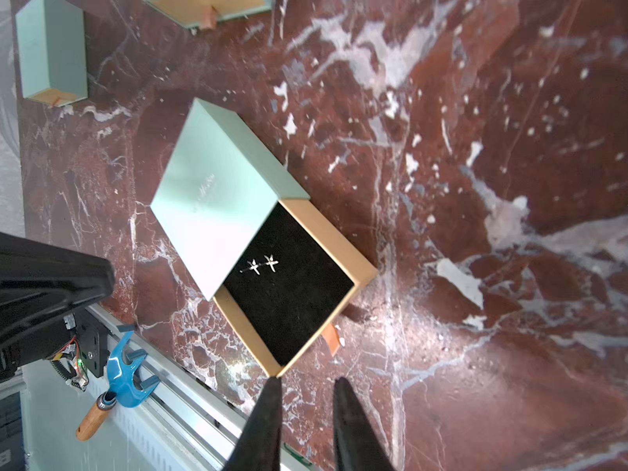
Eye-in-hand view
If you stretched a string from the spot at x=430, y=446 straight to the spot at x=537, y=198, how long would it be? -> 13.4 cm
Which is farther out, the spot at x=422, y=429 or the spot at x=135, y=345? -> the spot at x=135, y=345
What's the straight distance from the spot at x=334, y=362 over to the spot at x=310, y=297? -> 5.1 cm
How much is the distance from the spot at x=366, y=85 to the spot at x=135, y=345? -> 35.2 cm
Between the spot at x=537, y=198 and the spot at x=366, y=85, which is further from where the shot was taken? -> the spot at x=366, y=85
distance from camera to the spot at x=310, y=297? -> 15.7 cm
Check whether the distance from the camera to the spot at x=430, y=446 exceeds 7 cm. -> yep
